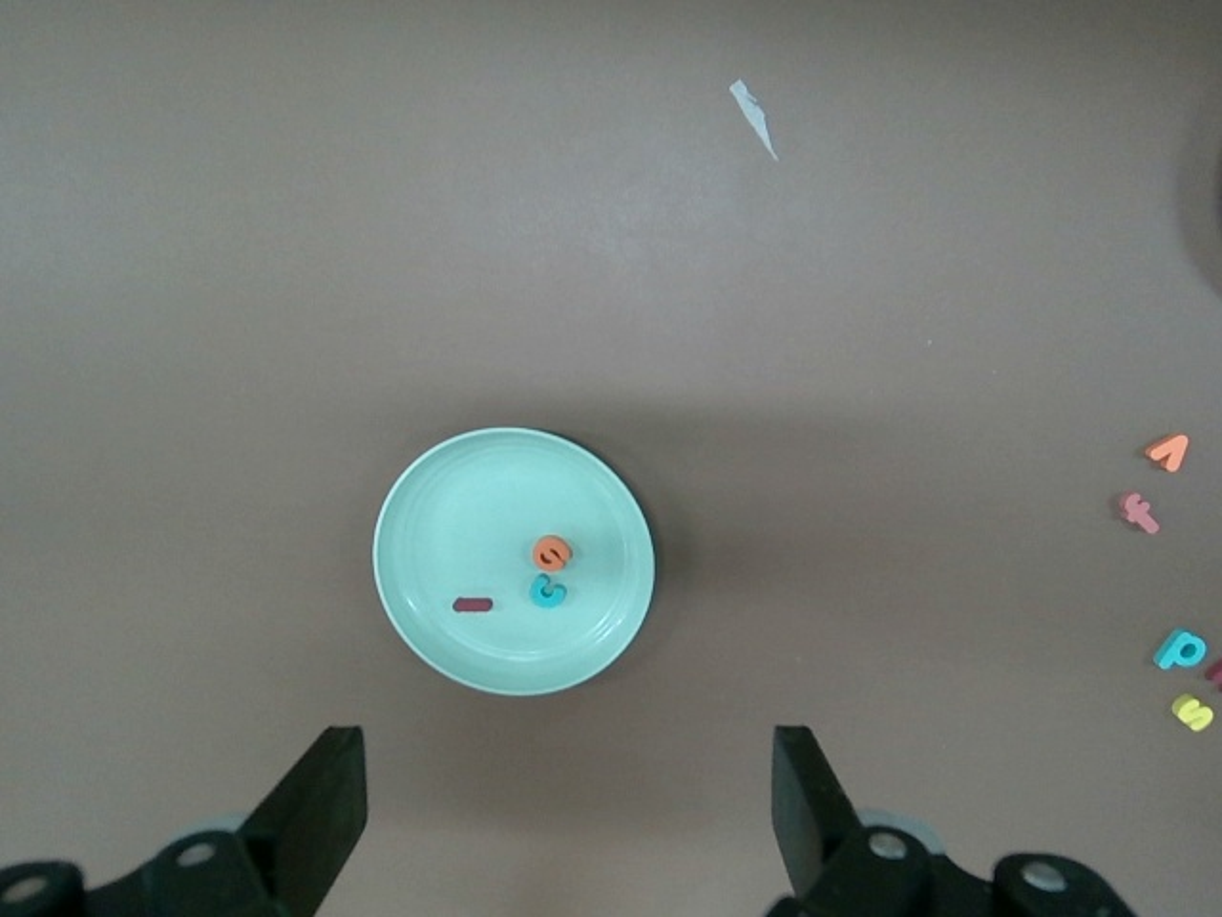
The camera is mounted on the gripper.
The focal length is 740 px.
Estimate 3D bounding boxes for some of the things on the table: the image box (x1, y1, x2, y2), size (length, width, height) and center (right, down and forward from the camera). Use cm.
1. turquoise plate: [374, 428, 655, 695]; [19.3, 18.8, 2.2]; [-6.9, 7.4, 52.9] cm

